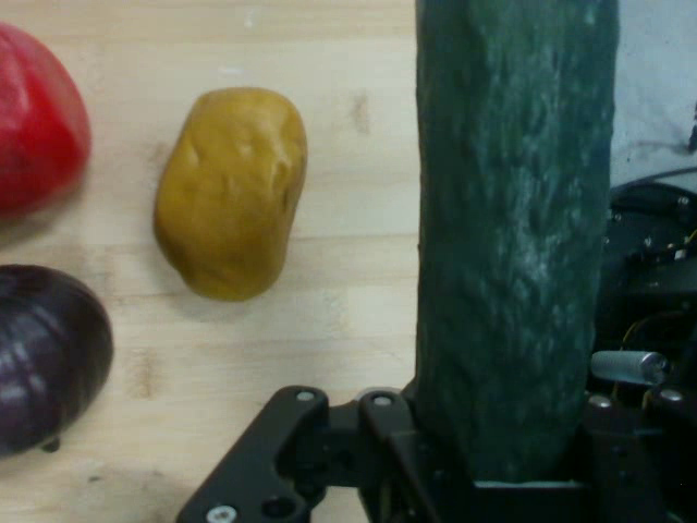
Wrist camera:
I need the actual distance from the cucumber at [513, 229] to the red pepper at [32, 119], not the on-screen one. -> Roughly 220 millimetres
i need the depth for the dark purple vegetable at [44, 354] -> Roughly 240 millimetres
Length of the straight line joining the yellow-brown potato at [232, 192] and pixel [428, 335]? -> Roughly 163 millimetres
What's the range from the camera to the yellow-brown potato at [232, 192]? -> Roughly 267 millimetres
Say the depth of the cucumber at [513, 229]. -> Roughly 106 millimetres
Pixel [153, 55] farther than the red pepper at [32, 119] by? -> Roughly 59 millimetres
